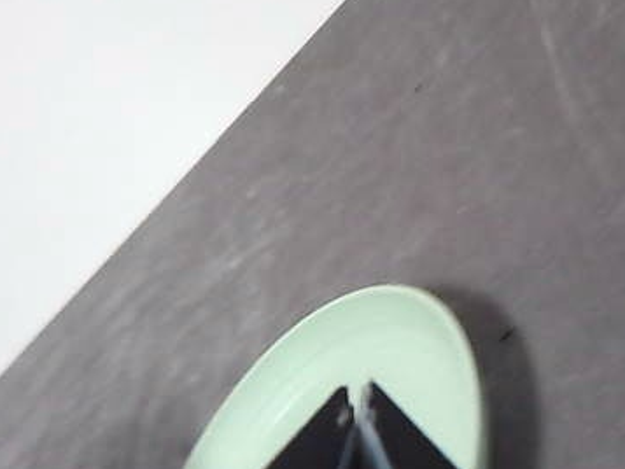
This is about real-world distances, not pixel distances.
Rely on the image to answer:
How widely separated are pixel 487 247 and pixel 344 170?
0.195 metres

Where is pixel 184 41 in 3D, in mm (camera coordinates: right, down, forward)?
(-123, -188, 781)

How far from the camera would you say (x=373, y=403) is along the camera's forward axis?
12.1cm

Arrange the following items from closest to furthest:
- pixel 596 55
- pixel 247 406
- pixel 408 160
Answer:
pixel 596 55 → pixel 247 406 → pixel 408 160

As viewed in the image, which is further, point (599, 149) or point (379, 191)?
point (379, 191)

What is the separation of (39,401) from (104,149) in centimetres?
26.3

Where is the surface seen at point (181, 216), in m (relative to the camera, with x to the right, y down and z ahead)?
(-0.128, -0.018, 0.780)

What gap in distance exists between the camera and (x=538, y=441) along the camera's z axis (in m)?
0.261

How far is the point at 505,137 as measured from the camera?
0.390 meters

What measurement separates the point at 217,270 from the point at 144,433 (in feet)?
0.444

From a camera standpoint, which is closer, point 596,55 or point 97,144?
point 596,55

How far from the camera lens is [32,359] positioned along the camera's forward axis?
36.12 inches

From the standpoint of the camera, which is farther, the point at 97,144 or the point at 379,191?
the point at 97,144

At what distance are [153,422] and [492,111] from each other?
0.301 meters

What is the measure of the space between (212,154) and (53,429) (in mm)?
305

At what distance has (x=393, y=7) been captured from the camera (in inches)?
25.21

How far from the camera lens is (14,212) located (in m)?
0.884

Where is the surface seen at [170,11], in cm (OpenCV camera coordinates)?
(-13.4, -21.2, 76.5)

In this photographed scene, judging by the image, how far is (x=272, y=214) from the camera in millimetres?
586

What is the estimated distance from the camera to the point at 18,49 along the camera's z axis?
31.07 inches

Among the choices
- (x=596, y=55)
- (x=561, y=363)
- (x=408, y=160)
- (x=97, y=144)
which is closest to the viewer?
(x=561, y=363)

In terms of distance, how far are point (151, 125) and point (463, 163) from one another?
493 millimetres

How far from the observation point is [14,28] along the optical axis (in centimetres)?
77.9
